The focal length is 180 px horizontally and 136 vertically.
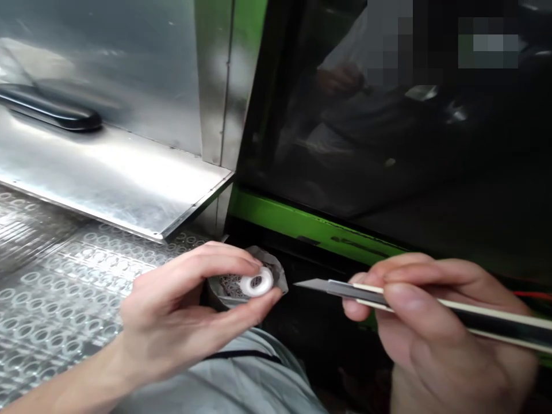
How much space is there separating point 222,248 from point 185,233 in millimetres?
476

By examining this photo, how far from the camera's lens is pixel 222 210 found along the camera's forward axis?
385mm

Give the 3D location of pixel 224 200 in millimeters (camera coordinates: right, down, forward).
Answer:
(-100, -17, 342)

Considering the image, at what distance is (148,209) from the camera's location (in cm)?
18.7

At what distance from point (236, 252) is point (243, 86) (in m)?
0.189

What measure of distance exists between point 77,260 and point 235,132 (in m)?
0.575

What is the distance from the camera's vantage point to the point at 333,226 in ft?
1.800

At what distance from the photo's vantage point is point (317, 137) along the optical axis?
68.3cm

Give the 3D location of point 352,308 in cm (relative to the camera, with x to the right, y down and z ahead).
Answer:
(4.7, 8.3, 11.2)

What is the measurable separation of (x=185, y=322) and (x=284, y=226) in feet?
1.757

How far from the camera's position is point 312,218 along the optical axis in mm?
540

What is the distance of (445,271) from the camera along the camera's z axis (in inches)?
3.96

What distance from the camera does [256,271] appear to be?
127 mm

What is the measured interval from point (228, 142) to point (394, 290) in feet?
0.777

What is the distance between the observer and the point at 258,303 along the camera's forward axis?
12.7cm

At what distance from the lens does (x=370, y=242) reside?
1.855 feet

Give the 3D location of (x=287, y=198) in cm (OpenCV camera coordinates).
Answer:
(3.2, -3.3, 50.4)

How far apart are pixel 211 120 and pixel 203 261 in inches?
7.71
